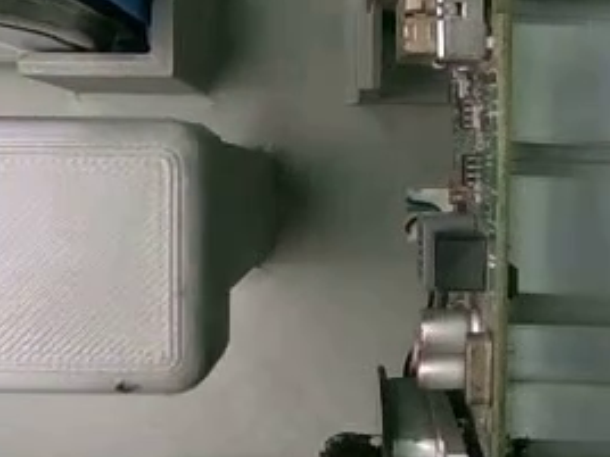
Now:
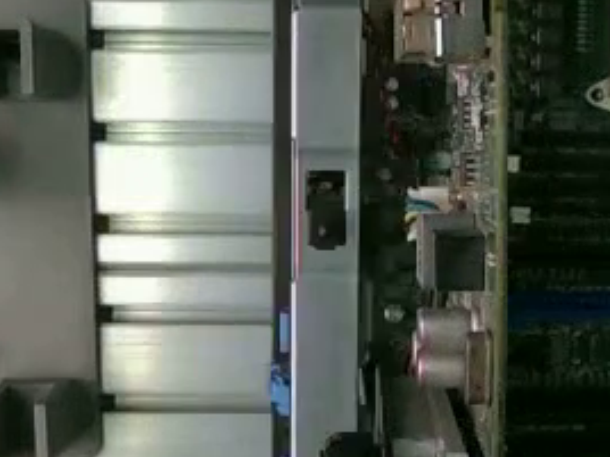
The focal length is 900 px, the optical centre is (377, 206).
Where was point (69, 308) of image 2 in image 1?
hidden
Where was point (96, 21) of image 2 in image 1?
out of view
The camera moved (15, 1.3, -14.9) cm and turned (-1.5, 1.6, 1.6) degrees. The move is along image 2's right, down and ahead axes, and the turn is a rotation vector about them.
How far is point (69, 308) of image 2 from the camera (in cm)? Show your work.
Match in image 1: hidden, so can't triangulate
Estimated depth ≈ 38.7 cm
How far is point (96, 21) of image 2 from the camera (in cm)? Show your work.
Match in image 1: out of view, so can't triangulate
Estimated depth ≈ 38.3 cm
